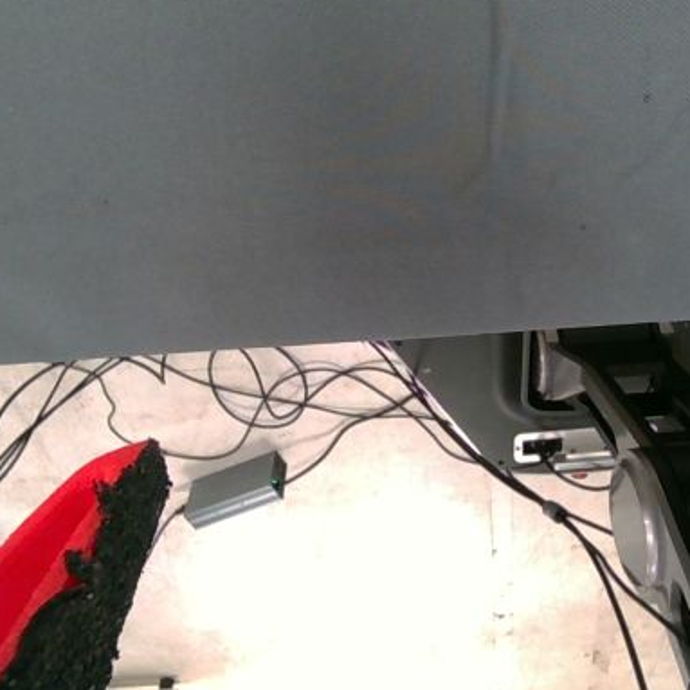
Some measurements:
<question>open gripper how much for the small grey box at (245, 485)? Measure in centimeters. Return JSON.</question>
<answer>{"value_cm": 9.2}</answer>
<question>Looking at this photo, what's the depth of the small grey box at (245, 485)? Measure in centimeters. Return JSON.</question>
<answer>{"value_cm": 141.0}</answer>
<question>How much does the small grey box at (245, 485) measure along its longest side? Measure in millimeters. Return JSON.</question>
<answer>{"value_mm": 220}</answer>
